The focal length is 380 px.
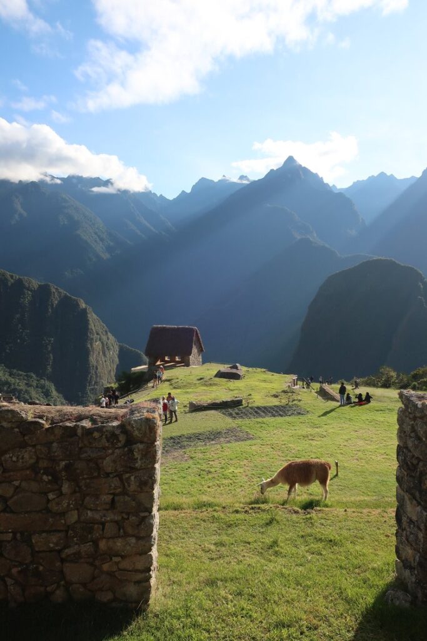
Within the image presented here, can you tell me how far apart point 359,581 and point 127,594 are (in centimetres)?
358

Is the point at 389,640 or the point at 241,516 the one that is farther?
the point at 241,516

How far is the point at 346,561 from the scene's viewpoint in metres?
6.60

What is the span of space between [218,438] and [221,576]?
36.6 feet

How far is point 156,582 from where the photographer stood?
5879 millimetres

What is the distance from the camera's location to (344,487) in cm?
1123

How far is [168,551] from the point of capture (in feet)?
23.3

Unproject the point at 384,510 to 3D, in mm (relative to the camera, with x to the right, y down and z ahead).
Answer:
(4117, 4560, 9125)

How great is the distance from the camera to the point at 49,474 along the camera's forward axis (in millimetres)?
5180

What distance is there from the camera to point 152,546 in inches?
212

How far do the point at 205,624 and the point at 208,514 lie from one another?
12.6ft

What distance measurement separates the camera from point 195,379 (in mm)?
35812

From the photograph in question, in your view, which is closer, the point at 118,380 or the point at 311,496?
the point at 311,496

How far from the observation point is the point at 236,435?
17469 millimetres

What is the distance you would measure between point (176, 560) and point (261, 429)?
12234 mm

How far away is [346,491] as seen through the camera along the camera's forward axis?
1100cm

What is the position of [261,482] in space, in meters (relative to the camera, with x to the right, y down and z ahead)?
(1.44, 4.90, 11.50)

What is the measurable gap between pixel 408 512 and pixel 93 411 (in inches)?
195

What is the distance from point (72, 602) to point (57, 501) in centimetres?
146

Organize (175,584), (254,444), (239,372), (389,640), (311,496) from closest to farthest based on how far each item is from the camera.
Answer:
(389,640)
(175,584)
(311,496)
(254,444)
(239,372)

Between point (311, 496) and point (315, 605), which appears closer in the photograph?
point (315, 605)

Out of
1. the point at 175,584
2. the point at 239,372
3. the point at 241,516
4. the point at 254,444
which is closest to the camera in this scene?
the point at 175,584

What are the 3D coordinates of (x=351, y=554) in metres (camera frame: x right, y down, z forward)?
(2.48, 4.22, 6.84)
